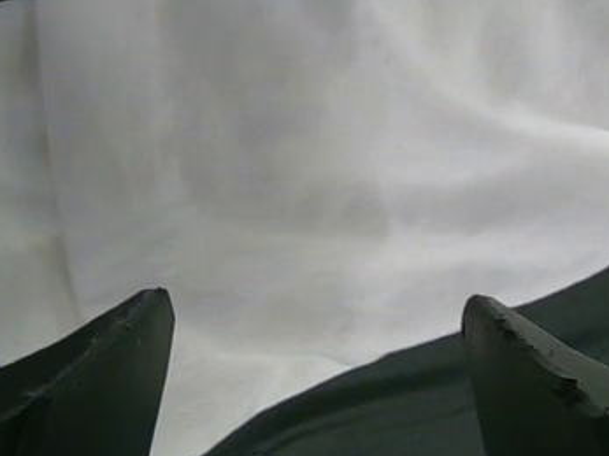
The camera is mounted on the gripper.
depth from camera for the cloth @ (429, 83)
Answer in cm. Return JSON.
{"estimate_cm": 18.1}
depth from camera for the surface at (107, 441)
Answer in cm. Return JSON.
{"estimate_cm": 11.1}
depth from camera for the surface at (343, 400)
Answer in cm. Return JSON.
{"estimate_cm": 22.1}
